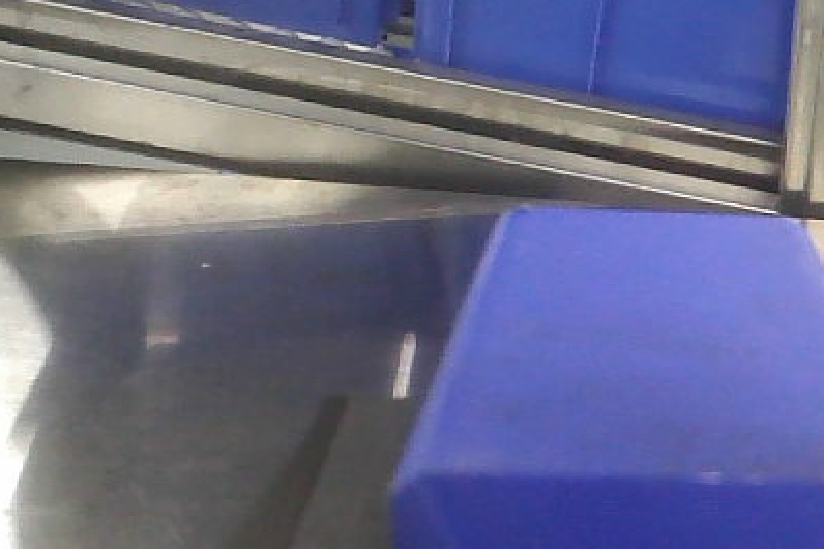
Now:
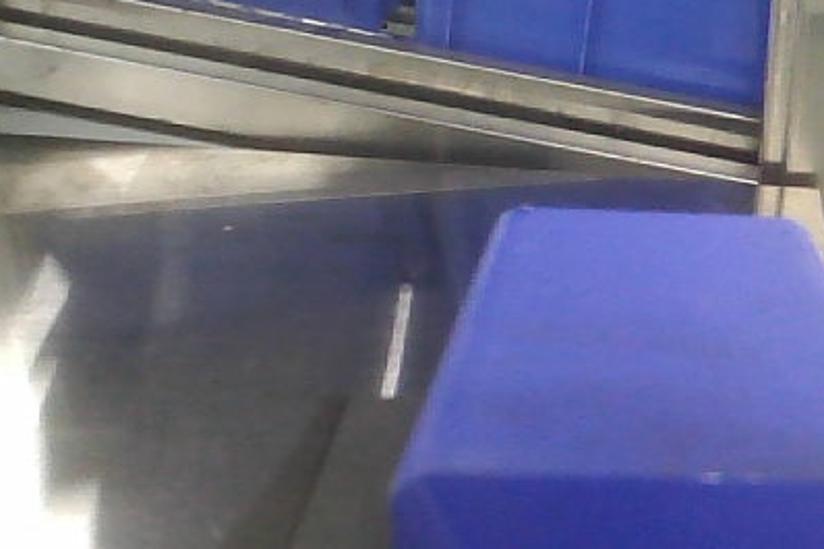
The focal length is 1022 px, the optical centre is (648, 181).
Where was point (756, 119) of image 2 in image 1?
[777, 143]
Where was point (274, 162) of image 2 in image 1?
[262, 189]
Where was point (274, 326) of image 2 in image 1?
[250, 379]
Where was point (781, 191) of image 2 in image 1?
[804, 223]
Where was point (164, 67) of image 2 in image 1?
[146, 86]
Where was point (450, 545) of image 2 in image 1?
on the gripper
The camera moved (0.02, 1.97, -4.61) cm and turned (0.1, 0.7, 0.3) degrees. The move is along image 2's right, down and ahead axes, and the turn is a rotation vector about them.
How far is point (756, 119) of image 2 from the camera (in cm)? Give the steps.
Same point in image 1: (777, 143)
Lens distortion: small
With the camera's turn undone = (777, 143) rotated by (-0.1, -0.7, -0.3) degrees = (764, 144)
Parallax in y = 144 - 119 = 25 px
Pixels from centre = 144 - 181 = -37 px
Depth = (focal length × move down - pixels from centre × move ahead) / parallax = (1022 × 1.97 - (-37) × (-4.61)) / 25 = (2013.34 - 170.57) / 25 = 1842.77 / 25 = 73.7 cm
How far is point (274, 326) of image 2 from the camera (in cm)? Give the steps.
Same point in image 1: (250, 379)
Lens distortion: small
With the camera's turn undone = (250, 379) rotated by (-0.1, -0.7, -0.3) degrees = (236, 384)
Parallax in y = 384 - 326 = 58 px
Pixels from centre = 384 - 181 = 203 px
Depth = (focal length × move down - pixels from centre × move ahead) / parallax = (1022 × 1.97 - 203 × (-4.61)) / 58 = (2013.34 - (-935.83)) / 58 = 2949.17 / 58 = 50.8 cm
